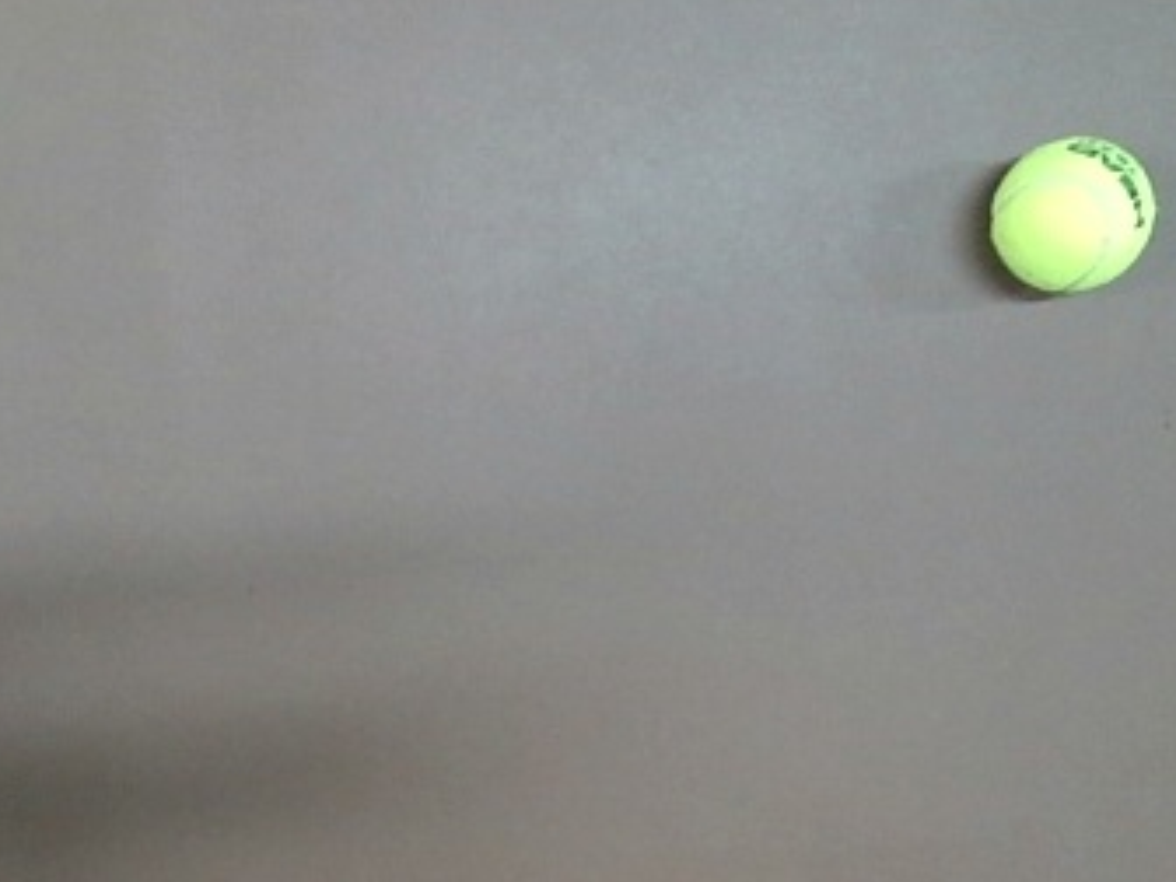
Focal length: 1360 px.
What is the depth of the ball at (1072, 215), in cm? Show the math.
Real size ≈ 6.5 cm
Opposite edges: (1072, 138), (1072, 292)
Size in the image = 292 - 138 = 154 px
Distance = focal length · real size / size in the image = 1360 · 6.5 / 154 = 57.4 cm
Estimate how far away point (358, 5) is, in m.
0.617
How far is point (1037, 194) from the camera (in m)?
0.580
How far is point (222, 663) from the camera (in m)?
0.671
